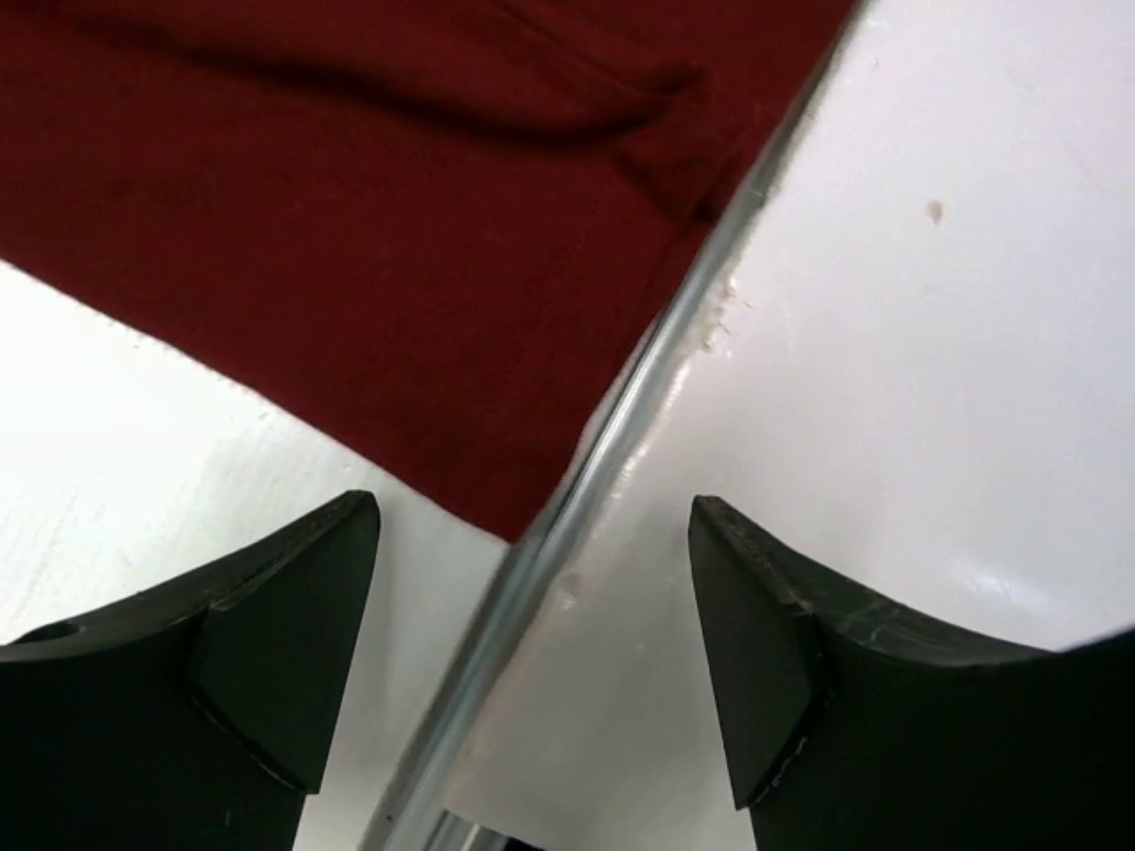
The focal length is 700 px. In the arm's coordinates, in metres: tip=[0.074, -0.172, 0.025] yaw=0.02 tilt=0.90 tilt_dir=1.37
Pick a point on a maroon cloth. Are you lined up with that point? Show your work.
Maroon cloth: pixel (415, 217)
Where the gripper would land, going straight down: (517, 503)
Gap right in the image ≈ -0.024 m
Gap up in the image ≈ 0.063 m
Image right, in the arm's axes = (cos(yaw), sin(yaw)) = (cos(0.02), sin(0.02)) = (1.000, 0.020)
Image up, in the arm's axes = (-sin(yaw), cos(yaw)) = (-0.020, 1.000)
Move = gap right × image right + gap up × image up = -0.024 × (1.000, 0.020) + 0.063 × (-0.020, 1.000) = (-0.025, 0.063) m
Goal = tip + move = (0.074, -0.172) + (-0.025, 0.063) = (0.049, -0.109) m
Distance to move = √((-0.025)² + 0.063²) = 0.068 m
Lined up (within 0.02 m)? 0.068 ≥ 0.02, so no
